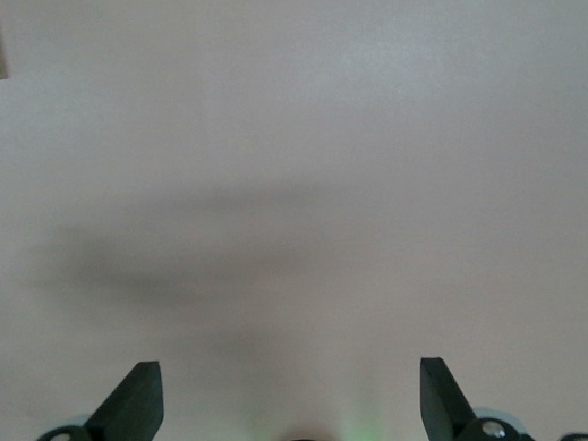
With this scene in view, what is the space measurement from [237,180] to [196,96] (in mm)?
128

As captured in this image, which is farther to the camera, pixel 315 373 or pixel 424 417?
pixel 315 373

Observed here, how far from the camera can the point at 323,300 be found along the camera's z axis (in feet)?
2.190

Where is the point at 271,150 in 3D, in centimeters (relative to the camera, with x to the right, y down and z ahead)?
(-3.1, -9.9, 62.0)

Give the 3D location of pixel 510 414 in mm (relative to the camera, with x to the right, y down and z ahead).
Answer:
(349, 312, 690)

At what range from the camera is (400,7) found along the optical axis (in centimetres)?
56.2

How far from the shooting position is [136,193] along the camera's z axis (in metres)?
0.649

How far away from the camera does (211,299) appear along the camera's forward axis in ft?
2.230

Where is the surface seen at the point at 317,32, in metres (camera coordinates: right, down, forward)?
(0.032, -0.252, 0.577)

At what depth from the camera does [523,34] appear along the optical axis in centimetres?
55.7

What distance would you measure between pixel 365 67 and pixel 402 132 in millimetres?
102

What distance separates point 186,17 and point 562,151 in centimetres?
55.1

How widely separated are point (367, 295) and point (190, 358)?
0.296 meters

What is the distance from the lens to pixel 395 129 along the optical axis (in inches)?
23.62

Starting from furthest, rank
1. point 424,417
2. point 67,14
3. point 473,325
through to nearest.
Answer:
point 473,325
point 67,14
point 424,417

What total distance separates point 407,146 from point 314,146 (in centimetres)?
13.0

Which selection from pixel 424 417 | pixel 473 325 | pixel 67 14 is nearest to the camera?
pixel 424 417

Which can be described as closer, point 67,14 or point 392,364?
point 67,14

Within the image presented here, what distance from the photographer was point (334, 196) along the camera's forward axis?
629mm

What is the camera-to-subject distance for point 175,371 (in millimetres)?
713

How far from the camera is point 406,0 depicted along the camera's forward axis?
1.835 feet

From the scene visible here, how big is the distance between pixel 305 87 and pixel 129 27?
25.0 centimetres
